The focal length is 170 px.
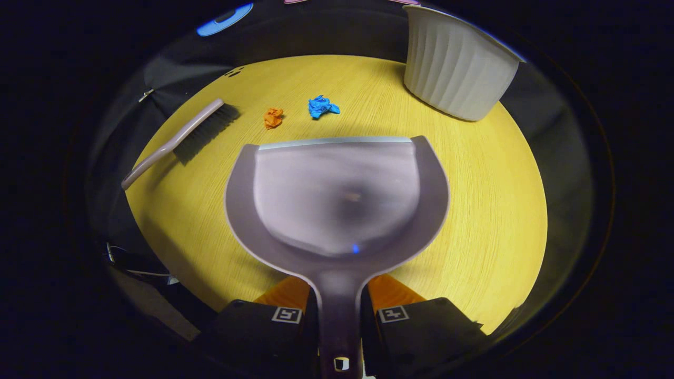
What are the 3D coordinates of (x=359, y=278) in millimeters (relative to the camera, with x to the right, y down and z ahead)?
(15, 68, 104)

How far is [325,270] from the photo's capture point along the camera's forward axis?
0.118m

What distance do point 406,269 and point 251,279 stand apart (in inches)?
5.80

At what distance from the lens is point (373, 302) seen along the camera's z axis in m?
0.079

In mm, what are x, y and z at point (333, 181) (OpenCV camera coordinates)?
(-5, -14, 164)

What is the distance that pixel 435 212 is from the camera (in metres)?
0.124

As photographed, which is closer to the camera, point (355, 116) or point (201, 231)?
point (201, 231)

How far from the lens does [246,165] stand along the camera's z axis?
15.9cm

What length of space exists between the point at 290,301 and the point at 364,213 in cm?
10.6

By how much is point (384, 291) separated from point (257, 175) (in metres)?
0.174

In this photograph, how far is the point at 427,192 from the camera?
14.4cm

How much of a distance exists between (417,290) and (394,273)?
0.108 ft

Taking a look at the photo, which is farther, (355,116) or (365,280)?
(355,116)

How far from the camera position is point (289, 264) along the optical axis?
0.386 feet

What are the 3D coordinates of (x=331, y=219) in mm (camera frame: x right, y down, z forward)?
(-6, 27, 153)

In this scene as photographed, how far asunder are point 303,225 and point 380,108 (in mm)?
207

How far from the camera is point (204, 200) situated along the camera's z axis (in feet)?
0.546

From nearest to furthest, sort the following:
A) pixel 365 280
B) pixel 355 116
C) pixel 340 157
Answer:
pixel 365 280 < pixel 340 157 < pixel 355 116

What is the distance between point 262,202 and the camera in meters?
0.161

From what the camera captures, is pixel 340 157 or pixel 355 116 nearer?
pixel 340 157

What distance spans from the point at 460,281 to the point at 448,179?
0.129 meters

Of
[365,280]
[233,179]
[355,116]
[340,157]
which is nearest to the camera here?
[365,280]

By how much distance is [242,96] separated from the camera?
0.264m
